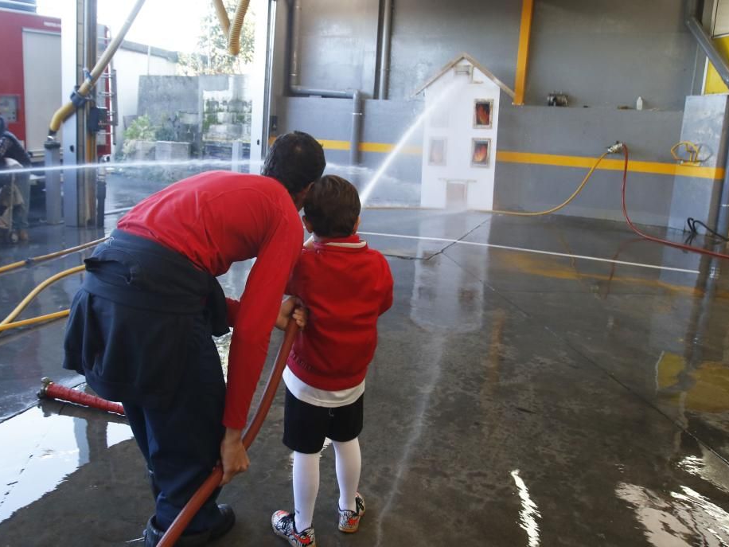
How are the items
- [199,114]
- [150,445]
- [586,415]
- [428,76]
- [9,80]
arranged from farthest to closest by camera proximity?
[428,76], [199,114], [9,80], [586,415], [150,445]

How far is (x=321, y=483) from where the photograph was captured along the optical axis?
103 inches

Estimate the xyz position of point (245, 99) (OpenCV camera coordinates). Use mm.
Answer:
(-2014, -2949, 10809)

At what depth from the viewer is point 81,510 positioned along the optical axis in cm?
231

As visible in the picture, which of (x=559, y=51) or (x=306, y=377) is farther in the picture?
(x=559, y=51)

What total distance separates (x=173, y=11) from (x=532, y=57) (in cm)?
660

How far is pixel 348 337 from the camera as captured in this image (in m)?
2.09

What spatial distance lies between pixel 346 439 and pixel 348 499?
26cm

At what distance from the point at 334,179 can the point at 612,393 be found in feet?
7.92

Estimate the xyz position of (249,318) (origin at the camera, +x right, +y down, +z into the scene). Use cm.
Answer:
(-32, 12, 176)

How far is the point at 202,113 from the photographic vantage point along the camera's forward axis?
10480 mm

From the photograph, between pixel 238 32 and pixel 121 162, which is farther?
pixel 121 162

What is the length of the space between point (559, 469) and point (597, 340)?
2.00 m

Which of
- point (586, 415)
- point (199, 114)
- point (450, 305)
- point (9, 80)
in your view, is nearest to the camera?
point (586, 415)

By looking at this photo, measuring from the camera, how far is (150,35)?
8.94 meters

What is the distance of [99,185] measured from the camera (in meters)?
7.80

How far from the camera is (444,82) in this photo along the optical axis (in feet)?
35.7

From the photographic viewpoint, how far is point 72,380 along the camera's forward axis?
344cm

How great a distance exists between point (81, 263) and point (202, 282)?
4.62 m

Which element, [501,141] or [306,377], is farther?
[501,141]

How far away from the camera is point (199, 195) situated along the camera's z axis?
70.7 inches

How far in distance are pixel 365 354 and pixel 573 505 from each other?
1128 mm

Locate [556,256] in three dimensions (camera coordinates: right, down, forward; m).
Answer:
(2.32, -0.20, 7.76)
